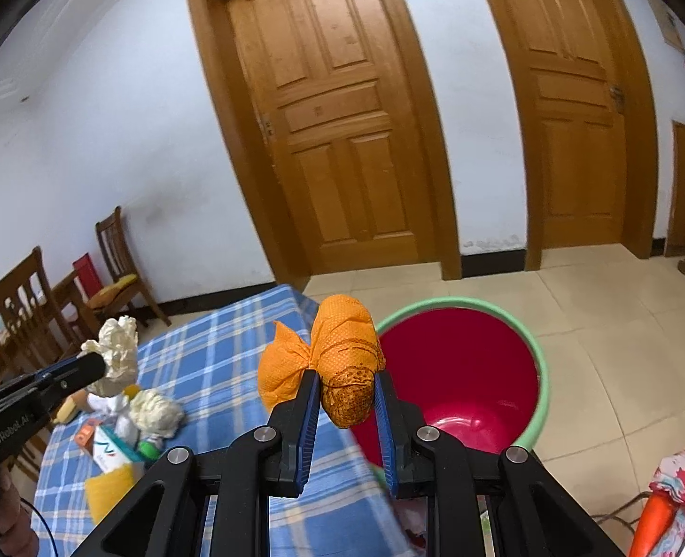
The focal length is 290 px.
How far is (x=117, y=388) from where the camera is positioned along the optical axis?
0.129m

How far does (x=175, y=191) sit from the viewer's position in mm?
1398

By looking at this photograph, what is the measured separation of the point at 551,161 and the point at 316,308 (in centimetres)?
143.9

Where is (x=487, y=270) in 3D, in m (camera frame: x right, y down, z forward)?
(0.715, -0.053, 1.310)

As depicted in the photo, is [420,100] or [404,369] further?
[420,100]

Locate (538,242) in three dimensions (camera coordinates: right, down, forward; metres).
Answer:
(0.948, -0.197, 1.175)

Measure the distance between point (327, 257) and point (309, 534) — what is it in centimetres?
159.4

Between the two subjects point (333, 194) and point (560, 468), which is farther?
point (333, 194)

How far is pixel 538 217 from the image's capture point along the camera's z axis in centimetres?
111.6

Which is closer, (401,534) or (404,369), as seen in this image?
(401,534)

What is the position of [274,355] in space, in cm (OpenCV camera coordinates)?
(-3.2, 3.6, 13.2)

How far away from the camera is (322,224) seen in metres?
1.618

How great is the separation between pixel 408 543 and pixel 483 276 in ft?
4.531

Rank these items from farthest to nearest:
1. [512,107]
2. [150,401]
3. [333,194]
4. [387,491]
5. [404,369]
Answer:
[333,194] → [512,107] → [404,369] → [150,401] → [387,491]

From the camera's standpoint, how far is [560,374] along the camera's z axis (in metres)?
0.719

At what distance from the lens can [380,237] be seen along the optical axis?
1.581 meters

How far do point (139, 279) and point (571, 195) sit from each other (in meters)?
2.663

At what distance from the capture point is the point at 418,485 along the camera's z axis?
0.060m

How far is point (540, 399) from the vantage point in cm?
20.2

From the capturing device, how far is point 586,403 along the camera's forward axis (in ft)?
1.927

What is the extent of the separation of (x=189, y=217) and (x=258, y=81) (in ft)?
2.785

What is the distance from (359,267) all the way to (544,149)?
4.124ft

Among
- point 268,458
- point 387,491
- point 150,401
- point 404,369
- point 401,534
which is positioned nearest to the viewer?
point 268,458
